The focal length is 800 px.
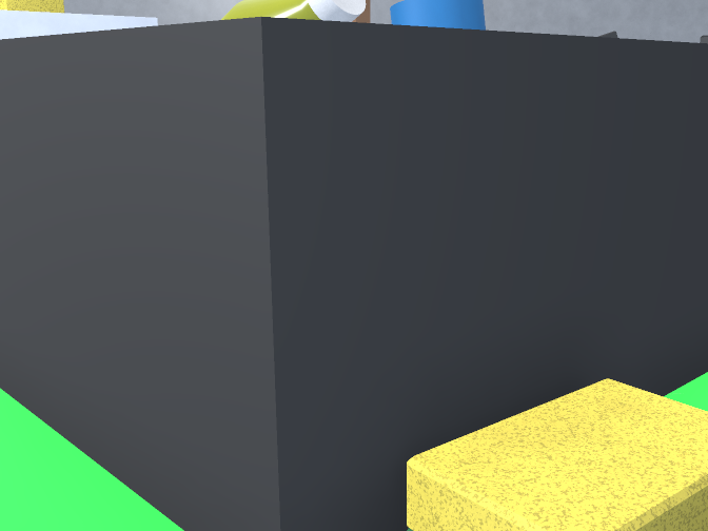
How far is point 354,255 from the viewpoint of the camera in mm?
237

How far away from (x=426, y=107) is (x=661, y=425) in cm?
14.3

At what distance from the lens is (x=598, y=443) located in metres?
0.27

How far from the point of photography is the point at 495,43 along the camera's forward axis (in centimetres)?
26.3

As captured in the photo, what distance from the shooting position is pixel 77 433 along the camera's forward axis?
0.35 metres

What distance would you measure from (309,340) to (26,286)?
7.42 inches

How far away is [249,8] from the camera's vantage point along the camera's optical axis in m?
0.43

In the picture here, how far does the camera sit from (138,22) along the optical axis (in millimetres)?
1318

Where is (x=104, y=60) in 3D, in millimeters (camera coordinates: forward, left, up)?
(272, 83, 68)

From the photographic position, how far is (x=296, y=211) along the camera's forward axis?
0.723 feet

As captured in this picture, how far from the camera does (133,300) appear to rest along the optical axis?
285 millimetres

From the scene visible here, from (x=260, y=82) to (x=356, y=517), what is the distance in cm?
13.9

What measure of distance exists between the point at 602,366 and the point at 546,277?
0.216ft

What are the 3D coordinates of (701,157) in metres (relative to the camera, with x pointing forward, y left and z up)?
(0.375, -0.166, 0.052)

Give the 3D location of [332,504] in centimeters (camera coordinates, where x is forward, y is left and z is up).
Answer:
(24.9, 0.7, -7.4)

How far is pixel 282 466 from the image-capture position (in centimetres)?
23.3

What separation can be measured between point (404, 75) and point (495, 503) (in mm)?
130

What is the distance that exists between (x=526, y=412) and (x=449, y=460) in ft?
0.16
